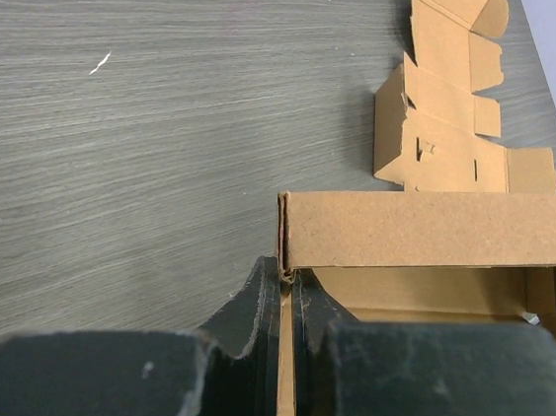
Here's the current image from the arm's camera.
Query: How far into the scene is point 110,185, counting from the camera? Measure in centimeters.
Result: It's about 28.4 cm away.
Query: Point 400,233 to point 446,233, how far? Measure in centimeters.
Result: Around 1.3 cm.
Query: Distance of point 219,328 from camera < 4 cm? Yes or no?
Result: no
